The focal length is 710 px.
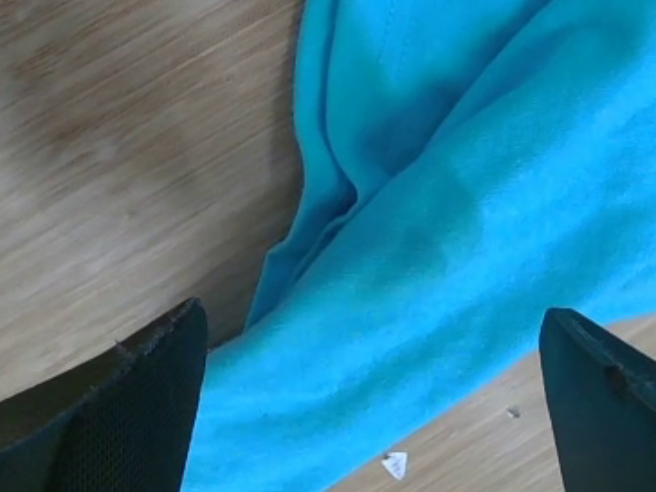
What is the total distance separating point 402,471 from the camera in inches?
10.19

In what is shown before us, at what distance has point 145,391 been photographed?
0.370 feet

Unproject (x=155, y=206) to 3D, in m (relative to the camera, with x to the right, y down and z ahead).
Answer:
(-0.041, -0.010, 0.173)

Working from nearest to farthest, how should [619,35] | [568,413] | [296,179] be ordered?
1. [568,413]
2. [619,35]
3. [296,179]

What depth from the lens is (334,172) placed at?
177 mm

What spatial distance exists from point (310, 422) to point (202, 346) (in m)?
0.05

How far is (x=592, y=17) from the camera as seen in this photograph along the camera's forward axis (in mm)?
160

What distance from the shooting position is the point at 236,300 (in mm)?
194

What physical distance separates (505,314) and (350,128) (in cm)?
6.4

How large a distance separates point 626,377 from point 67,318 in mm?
137

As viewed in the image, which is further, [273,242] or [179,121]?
[273,242]

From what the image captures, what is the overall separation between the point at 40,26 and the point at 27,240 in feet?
0.17

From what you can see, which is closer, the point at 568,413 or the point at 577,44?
the point at 568,413

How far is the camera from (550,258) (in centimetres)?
18.1

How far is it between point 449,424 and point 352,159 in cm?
12.1

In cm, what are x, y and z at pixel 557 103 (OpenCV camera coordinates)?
(5.3, -3.3, 16.0)

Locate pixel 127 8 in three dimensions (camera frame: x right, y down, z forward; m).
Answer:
(-0.041, -0.048, 0.146)

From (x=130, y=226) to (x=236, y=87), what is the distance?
0.04 m

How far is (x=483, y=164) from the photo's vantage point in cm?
16.3

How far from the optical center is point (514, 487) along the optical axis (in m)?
0.29

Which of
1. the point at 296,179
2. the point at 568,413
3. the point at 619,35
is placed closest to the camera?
the point at 568,413

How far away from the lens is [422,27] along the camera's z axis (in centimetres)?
16.3

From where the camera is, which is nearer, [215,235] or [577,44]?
[577,44]
